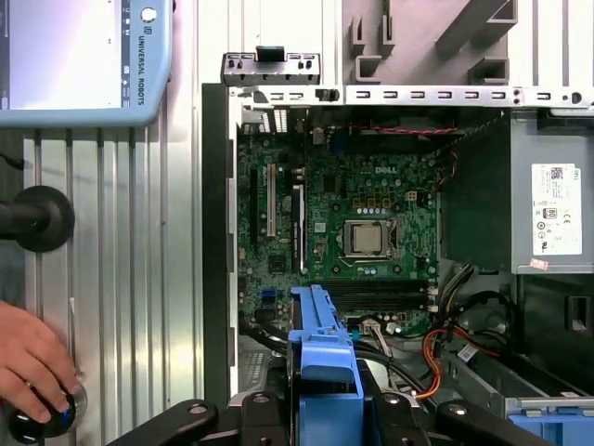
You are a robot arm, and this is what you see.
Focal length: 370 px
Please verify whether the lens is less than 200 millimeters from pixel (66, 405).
No.
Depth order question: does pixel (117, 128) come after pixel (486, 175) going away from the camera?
Yes.
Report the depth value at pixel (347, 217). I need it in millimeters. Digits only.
446
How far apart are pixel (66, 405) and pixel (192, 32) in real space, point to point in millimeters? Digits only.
479
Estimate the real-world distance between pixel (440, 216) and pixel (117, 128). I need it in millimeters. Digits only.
419
